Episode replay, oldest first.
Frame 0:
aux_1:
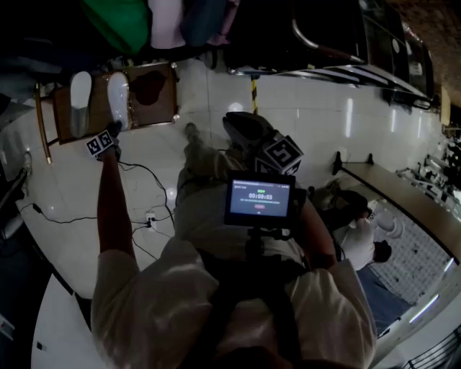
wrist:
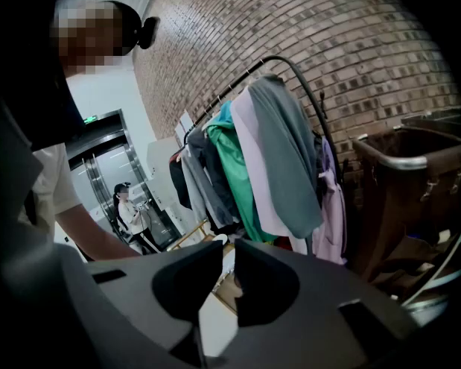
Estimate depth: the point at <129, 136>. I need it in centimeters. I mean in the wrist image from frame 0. 190
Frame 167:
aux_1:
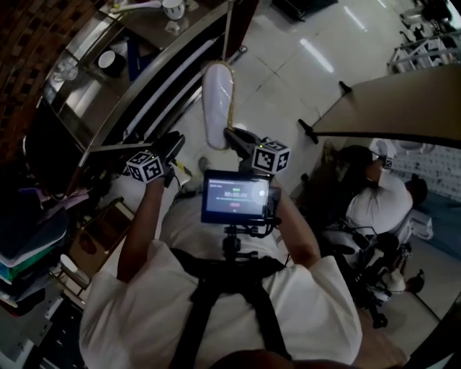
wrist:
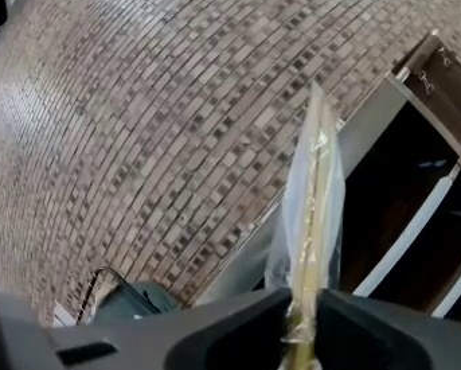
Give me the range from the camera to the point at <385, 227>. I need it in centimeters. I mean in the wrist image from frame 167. 46
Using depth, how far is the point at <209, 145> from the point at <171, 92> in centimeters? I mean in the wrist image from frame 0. 140
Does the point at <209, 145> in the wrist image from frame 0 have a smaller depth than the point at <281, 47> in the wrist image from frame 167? yes
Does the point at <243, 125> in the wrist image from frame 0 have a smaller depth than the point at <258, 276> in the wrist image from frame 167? yes
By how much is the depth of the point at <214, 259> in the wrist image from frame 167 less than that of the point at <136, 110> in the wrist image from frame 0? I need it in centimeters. 91
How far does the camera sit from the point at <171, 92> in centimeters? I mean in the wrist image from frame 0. 113
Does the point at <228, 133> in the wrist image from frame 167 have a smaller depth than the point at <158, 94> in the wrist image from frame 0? yes
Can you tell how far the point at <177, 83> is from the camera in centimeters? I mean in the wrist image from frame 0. 98
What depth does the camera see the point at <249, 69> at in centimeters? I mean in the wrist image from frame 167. 92
